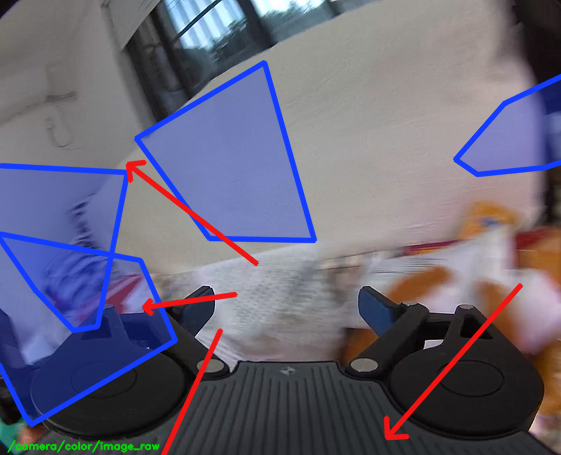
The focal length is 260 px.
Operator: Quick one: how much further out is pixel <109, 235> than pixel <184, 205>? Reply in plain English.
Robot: By about 41.3 cm.
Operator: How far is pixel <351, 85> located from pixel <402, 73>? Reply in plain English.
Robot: Roughly 9.9 cm.
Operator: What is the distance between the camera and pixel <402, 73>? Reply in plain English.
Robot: Approximately 35.2 cm.
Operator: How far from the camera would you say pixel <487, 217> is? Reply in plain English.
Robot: 33.9 cm, roughly.
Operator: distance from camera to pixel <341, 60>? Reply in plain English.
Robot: 38.9 cm from the camera.
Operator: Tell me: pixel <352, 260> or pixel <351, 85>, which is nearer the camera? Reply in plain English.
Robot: Pixel <351, 85> is nearer.
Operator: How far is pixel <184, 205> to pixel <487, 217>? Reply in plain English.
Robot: Best guess: 77.3 cm.
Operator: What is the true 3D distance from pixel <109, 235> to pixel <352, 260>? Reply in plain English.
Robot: I get 125.2 cm.
